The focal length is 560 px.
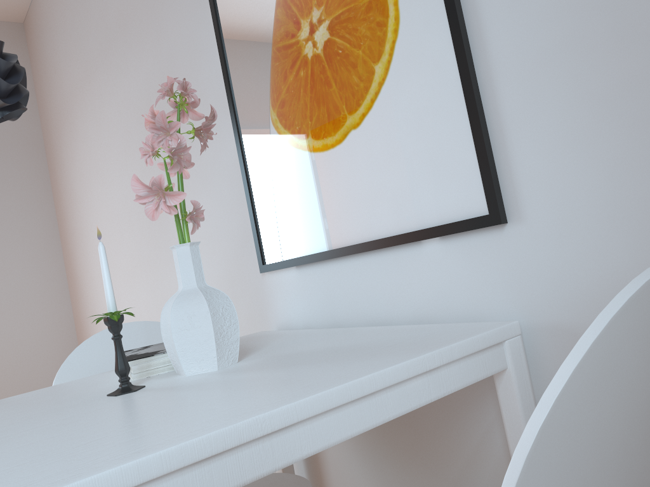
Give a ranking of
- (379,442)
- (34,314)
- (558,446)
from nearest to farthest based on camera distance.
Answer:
(558,446)
(379,442)
(34,314)

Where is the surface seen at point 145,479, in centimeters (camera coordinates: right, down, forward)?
(-16, 24, 55)

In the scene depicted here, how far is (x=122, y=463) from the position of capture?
541 millimetres

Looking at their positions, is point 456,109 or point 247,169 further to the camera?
point 247,169

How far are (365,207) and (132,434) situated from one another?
717mm

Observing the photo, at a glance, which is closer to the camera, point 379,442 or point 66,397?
point 66,397

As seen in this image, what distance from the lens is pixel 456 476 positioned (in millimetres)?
1118

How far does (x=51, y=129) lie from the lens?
328cm

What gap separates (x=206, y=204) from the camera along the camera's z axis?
1.83m

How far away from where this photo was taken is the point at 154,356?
1114 mm

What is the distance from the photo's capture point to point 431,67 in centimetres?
103

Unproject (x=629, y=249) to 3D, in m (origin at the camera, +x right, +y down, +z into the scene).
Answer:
(0.46, 0.02, 0.80)

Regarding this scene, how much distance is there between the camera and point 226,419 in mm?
638

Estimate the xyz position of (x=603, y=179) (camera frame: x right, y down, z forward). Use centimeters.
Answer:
(43, -8, 82)

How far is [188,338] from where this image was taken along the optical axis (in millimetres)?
1008

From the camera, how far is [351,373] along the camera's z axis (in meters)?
0.76

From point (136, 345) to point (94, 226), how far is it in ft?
4.99

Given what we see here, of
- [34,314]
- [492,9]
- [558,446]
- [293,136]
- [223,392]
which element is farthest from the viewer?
[34,314]

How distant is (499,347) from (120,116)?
1.95 meters

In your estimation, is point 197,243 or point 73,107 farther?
point 73,107

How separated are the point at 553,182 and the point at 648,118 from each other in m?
0.16

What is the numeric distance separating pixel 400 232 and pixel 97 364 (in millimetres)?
846

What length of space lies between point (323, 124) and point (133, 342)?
76 centimetres
